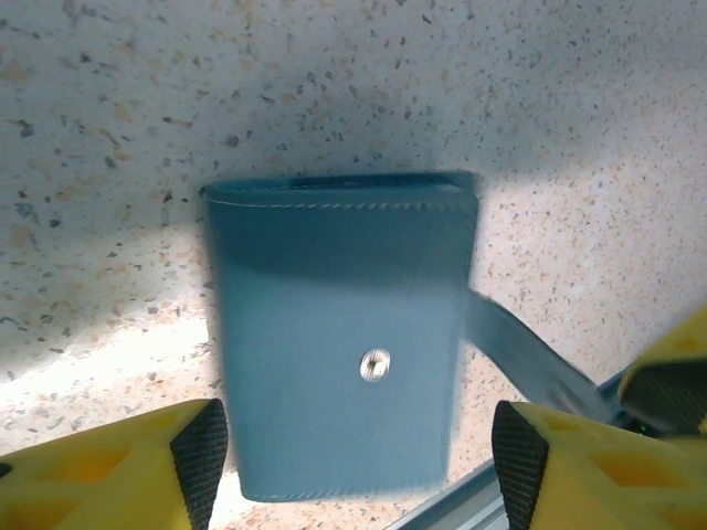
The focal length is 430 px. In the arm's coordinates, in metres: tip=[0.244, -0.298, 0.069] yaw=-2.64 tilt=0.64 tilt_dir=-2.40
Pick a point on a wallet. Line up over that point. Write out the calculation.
Wallet: at (343, 271)
Where the gripper would land: (277, 345)
Offset right in the picture ≈ 0.019 m
Offset up in the picture ≈ 0.022 m
Picture right, in the arm's axes = (cos(yaw), sin(yaw)) = (cos(-2.64), sin(-2.64)) = (-0.877, -0.481)
Picture up, in the arm's axes = (-sin(yaw), cos(yaw)) = (0.481, -0.877)
Move = offset right * picture right + offset up * picture up = 0.019 * (-0.877, -0.481) + 0.022 * (0.481, -0.877) = (-0.006, -0.028) m
Target = tip + move = (0.244, -0.298) + (-0.006, -0.028) = (0.238, -0.326) m
Distance to move = sqrt((-0.006)^2 + (-0.028)^2) = 0.029 m
Lined up already (within 0.02 m)? 0.029 >= 0.02, so no
